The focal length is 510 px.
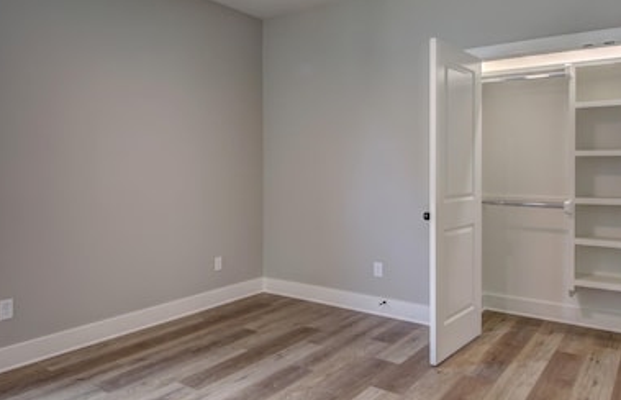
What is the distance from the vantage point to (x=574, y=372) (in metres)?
3.28

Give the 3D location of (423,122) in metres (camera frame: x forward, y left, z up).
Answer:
(4.23, -0.95, 0.66)

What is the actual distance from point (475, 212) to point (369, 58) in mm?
1673

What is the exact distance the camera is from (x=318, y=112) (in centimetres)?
485

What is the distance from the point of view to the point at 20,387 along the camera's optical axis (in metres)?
3.00

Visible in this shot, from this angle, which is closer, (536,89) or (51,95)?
(51,95)

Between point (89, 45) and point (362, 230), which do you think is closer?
point (89, 45)

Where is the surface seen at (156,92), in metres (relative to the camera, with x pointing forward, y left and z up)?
(4.12, 1.28, 0.89)

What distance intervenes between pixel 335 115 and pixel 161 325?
240cm

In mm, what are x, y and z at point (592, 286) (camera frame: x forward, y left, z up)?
(3989, -2171, -656)

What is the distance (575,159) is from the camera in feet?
13.8

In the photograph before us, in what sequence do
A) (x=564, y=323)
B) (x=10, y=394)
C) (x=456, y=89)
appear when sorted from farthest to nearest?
(x=564, y=323) → (x=456, y=89) → (x=10, y=394)

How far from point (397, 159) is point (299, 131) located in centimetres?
110

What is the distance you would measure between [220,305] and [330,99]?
2.19 meters

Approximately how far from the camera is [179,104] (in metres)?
4.33

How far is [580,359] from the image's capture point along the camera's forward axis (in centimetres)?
349

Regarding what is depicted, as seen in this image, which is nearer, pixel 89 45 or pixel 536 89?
pixel 89 45

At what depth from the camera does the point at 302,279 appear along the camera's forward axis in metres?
5.06

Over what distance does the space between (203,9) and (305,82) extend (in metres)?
1.17

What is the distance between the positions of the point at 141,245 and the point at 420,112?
2544 mm

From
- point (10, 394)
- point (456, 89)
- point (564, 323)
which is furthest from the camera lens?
point (564, 323)

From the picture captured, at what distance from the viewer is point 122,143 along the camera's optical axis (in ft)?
12.7

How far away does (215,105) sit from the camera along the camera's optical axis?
469cm
